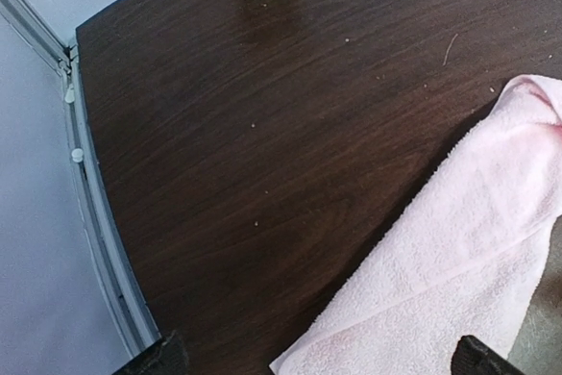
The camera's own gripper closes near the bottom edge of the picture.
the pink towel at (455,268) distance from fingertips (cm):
16
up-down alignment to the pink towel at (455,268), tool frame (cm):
5 down
